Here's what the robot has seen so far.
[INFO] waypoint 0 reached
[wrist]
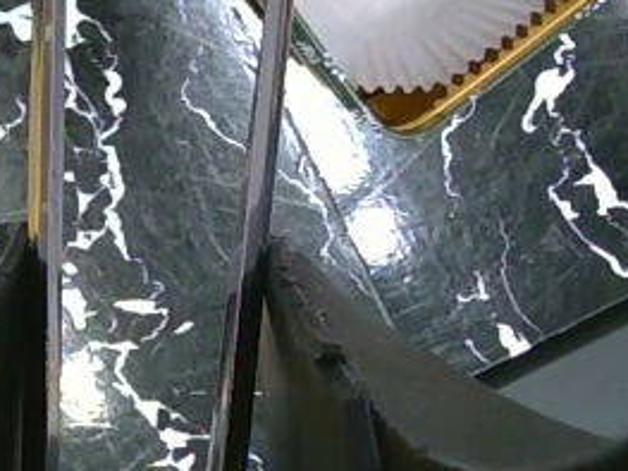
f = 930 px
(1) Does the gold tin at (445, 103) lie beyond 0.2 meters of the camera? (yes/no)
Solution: Yes
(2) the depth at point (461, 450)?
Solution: ~0.07 meters
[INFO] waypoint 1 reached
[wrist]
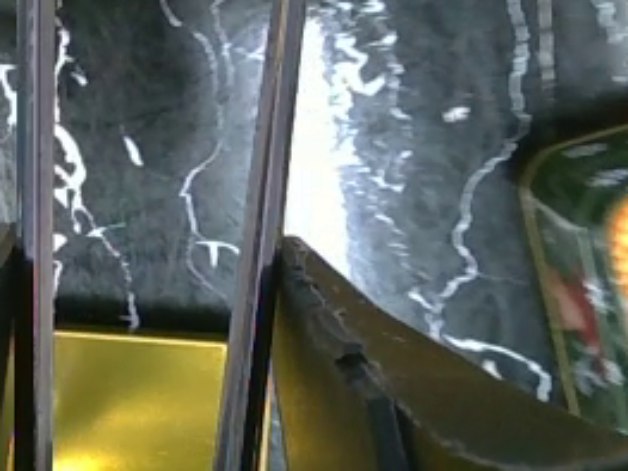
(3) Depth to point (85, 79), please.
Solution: ~0.28 meters
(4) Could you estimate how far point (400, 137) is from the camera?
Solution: ~0.30 meters
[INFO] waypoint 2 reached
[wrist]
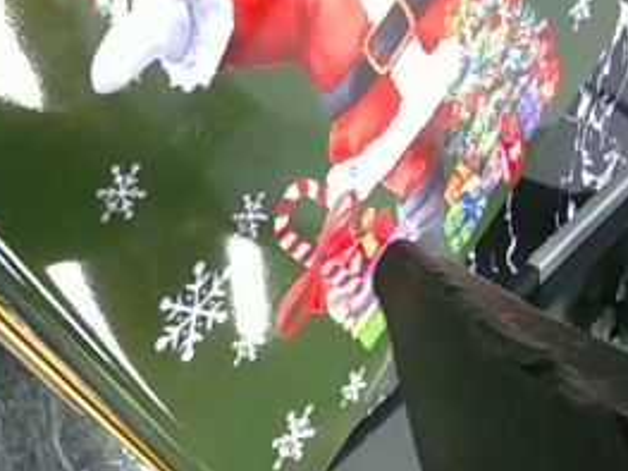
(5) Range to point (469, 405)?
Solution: ~0.12 meters
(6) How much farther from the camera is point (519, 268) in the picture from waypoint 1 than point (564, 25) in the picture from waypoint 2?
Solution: 0.09 meters
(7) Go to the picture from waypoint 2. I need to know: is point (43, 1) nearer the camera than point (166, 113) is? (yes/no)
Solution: Yes
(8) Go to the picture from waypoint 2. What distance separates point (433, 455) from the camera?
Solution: ~0.13 meters
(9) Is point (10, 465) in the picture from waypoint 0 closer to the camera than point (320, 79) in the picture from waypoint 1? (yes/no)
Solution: Yes
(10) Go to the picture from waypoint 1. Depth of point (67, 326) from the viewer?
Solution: ~0.30 meters
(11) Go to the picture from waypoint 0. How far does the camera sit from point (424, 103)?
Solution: ~0.25 meters
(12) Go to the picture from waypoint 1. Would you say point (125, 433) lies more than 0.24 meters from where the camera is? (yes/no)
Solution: Yes
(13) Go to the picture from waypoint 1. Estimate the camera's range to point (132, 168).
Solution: ~0.29 meters
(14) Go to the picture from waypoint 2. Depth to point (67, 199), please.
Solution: ~0.13 meters
